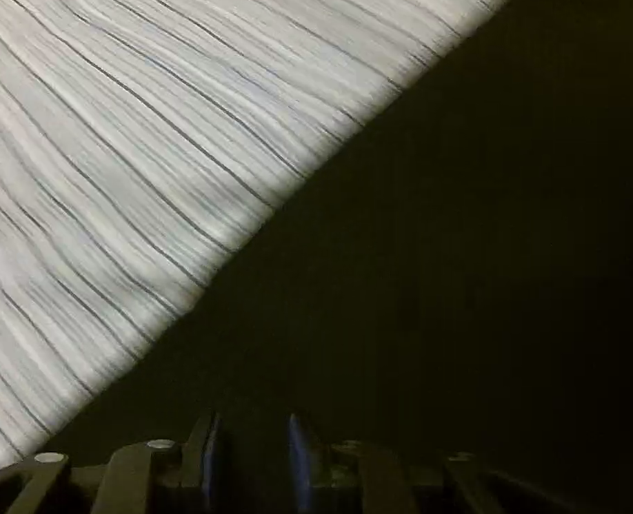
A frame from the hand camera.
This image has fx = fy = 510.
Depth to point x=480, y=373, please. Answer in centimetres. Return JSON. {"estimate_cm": 16.0}
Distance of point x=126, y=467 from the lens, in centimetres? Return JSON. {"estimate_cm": 8.6}
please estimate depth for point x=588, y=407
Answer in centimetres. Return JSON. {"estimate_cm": 15.3}
